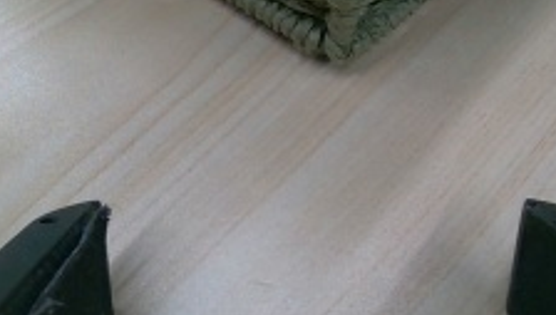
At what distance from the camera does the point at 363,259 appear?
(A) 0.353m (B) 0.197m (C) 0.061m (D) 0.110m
D

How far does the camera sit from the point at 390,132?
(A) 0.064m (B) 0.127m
B

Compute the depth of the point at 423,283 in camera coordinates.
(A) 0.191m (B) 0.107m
B

